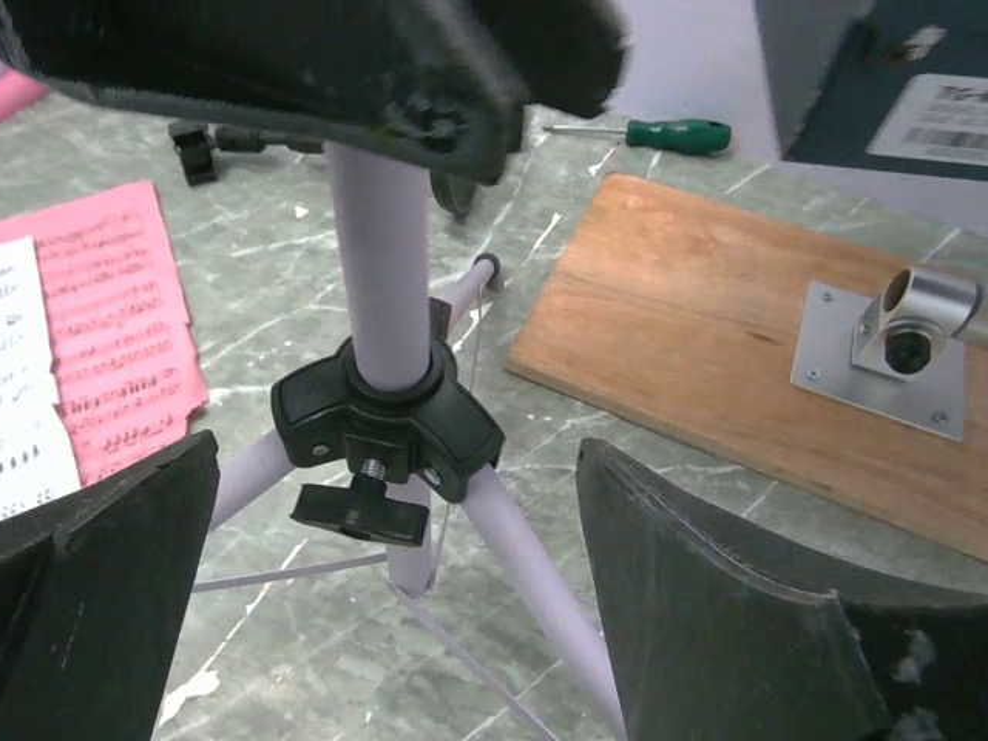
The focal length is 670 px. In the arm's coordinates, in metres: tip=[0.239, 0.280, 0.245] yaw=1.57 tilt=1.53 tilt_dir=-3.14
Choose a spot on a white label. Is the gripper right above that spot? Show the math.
White label: at (982, 122)
Spot straight below the gripper: (399, 490)
Gap right in the image ≈ 0.128 m
Gap up in the image ≈ 0.053 m
Image right, in the arm's axes = (cos(yaw), sin(yaw)) = (cos(1.57), sin(1.57)) = (0.001, 1.000)
Image up, in the arm's axes = (-sin(yaw), cos(yaw)) = (-1.000, 0.001)
Move = gap right · image right + gap up · image up = 0.128 · (0.001, 1.000) + 0.053 · (-1.000, 0.001) = (-0.053, 0.128) m
Goal = tip + move = (0.239, 0.280) + (-0.053, 0.128) = (0.186, 0.408) m
Distance to move = √((-0.053)² + 0.128²) = 0.139 m
Lined up (within 0.02 m)? 0.139 ≥ 0.02, so no
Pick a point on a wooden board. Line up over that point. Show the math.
Wooden board: at (659, 332)
Spot straight below the gripper: (399, 490)
Gap right in the image ≈ 0.158 m
Gap up in the image ≈ 0.220 m
Image right, in the arm's axes = (cos(yaw), sin(yaw)) = (cos(1.57), sin(1.57)) = (0.001, 1.000)
Image up, in the arm's axes = (-sin(yaw), cos(yaw)) = (-1.000, 0.001)
Move = gap right · image right + gap up · image up = 0.158 · (0.001, 1.000) + 0.220 · (-1.000, 0.001) = (-0.220, 0.158) m
Goal = tip + move = (0.239, 0.280) + (-0.220, 0.158) = (0.019, 0.438) m
Distance to move = √((-0.220)² + 0.158²) = 0.271 m
Lined up already (within 0.02 m)? 0.271 ≥ 0.02, so no
